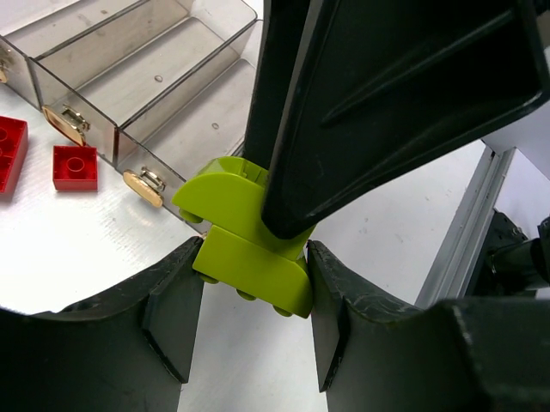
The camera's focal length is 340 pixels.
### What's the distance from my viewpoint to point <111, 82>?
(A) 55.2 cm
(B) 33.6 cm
B

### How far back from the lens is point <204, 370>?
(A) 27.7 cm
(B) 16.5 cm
A

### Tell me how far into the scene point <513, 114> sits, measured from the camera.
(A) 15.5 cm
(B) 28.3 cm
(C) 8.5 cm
C

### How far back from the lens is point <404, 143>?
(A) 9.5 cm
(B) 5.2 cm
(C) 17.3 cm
A

